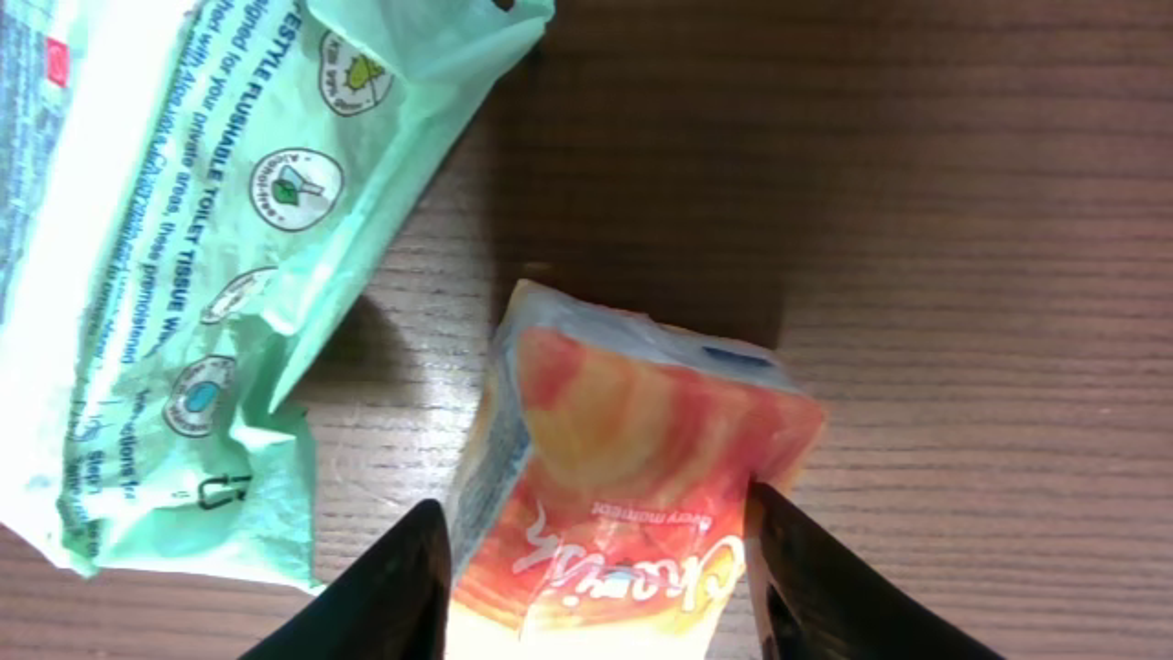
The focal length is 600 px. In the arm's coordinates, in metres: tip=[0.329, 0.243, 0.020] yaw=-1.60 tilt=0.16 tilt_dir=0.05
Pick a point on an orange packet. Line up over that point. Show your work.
Orange packet: at (631, 486)
Going straight down, the gripper lands at: (579, 546)
Offset right in the picture ≈ 0.008 m
Offset up in the picture ≈ 0.013 m
Picture right, in the arm's axes = (cos(yaw), sin(yaw)) = (cos(-1.60), sin(-1.60)) = (-0.029, -1.000)
Picture up, in the arm's axes = (-sin(yaw), cos(yaw)) = (1.000, -0.029)
Move = offset right × picture right + offset up × picture up = 0.008 × (-0.029, -1.000) + 0.013 × (1.000, -0.029) = (0.013, -0.008) m
New position = tip + move = (0.329, 0.243) + (0.013, -0.008) = (0.342, 0.235) m
Length of the move = √(0.013² + (-0.008)²) = 0.015 m
Lined up before moving (within 0.02 m)? 0.015 < 0.02, so yes
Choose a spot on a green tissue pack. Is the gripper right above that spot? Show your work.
Green tissue pack: at (220, 275)
Going straight down, the gripper lands at: (579, 546)
Offset right in the picture ≈ -0.047 m
Offset up in the picture ≈ 0.045 m
Picture right, in the arm's axes = (cos(yaw), sin(yaw)) = (cos(-1.60), sin(-1.60)) = (-0.029, -1.000)
Picture up, in the arm's axes = (-sin(yaw), cos(yaw)) = (1.000, -0.029)
Move = offset right × picture right + offset up × picture up = -0.047 × (-0.029, -1.000) + 0.045 × (1.000, -0.029) = (0.046, 0.046) m
New position = tip + move = (0.329, 0.243) + (0.046, 0.046) = (0.375, 0.289) m
Length of the move = √(0.046² + 0.046²) = 0.065 m
Lined up (within 0.02 m)? 0.065 ≥ 0.02, so no
